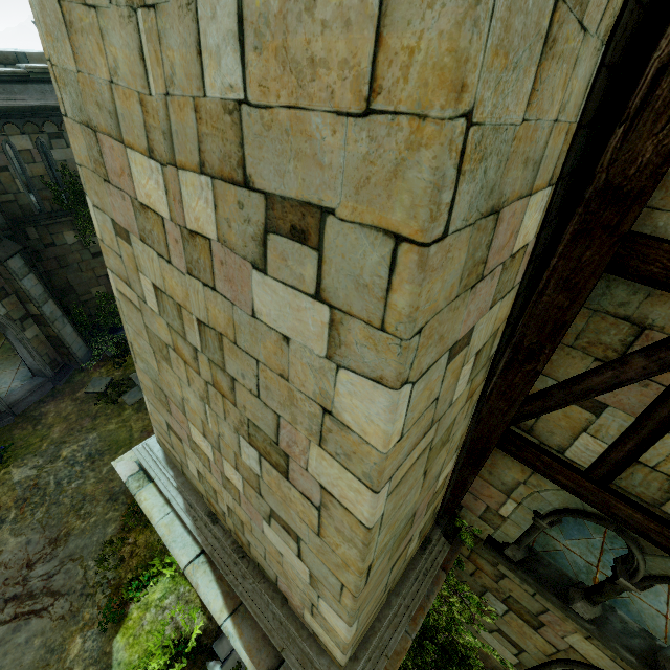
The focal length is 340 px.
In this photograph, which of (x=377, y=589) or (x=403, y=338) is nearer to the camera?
(x=403, y=338)

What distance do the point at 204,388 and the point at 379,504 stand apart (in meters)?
1.98

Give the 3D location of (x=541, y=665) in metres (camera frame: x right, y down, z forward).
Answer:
(3.48, 5.55, 5.63)

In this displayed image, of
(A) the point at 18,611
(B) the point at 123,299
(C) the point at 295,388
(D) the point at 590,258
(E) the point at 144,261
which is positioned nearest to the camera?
(C) the point at 295,388

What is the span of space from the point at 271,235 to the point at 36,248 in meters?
16.9

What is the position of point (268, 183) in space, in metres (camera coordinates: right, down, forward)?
(-0.31, -0.70, 1.55)

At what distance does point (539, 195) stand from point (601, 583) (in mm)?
4874

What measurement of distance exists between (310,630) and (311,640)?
94 mm

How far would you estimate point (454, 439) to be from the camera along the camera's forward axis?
11.1 feet

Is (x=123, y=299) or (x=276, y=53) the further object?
(x=123, y=299)

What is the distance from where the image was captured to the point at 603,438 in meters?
3.29

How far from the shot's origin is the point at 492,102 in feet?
3.62

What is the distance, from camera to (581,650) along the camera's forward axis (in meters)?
4.88

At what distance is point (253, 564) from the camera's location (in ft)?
15.1

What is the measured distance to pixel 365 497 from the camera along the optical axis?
2047mm

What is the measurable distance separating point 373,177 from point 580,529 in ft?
23.2

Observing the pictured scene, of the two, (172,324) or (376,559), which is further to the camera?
(172,324)

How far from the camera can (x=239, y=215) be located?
179cm

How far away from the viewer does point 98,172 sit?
113 inches

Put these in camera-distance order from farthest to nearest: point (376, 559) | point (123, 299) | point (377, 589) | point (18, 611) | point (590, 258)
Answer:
point (18, 611) → point (123, 299) → point (377, 589) → point (376, 559) → point (590, 258)

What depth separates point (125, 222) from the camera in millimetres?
2910

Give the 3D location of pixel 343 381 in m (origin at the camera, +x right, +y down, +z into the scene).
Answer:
(0.05, 0.24, 1.75)

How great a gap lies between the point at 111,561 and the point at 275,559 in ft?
27.2
